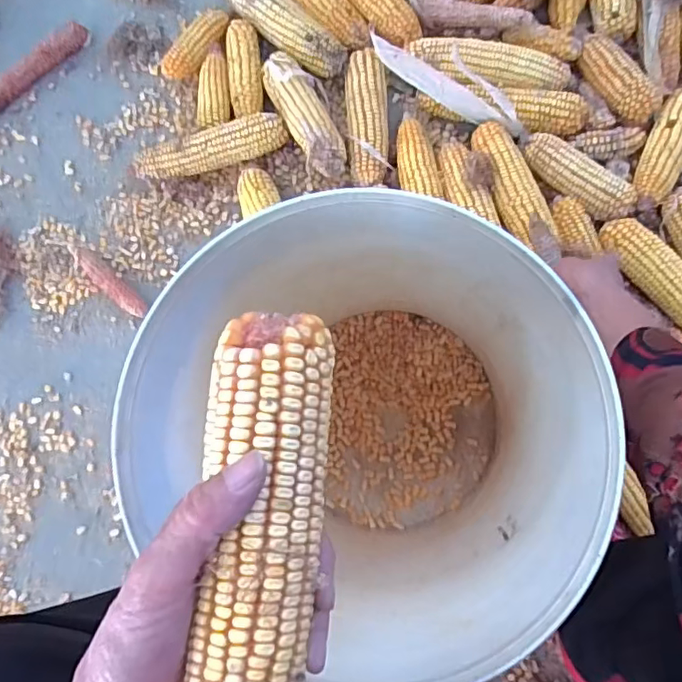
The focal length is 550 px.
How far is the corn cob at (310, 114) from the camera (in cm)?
68.5
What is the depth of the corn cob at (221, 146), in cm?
70.2
